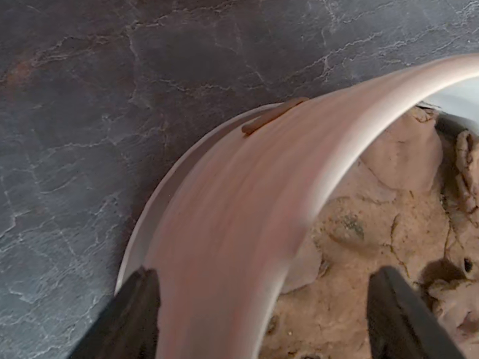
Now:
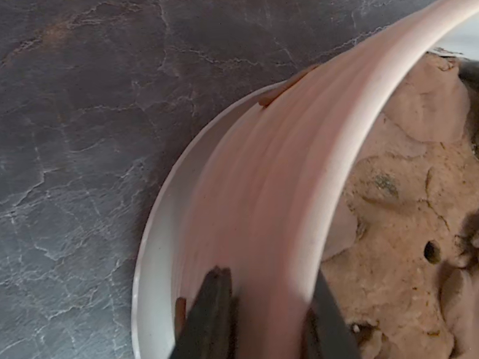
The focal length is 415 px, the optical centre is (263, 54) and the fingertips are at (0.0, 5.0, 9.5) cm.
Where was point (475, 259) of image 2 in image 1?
[430, 308]
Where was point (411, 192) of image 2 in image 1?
[376, 235]
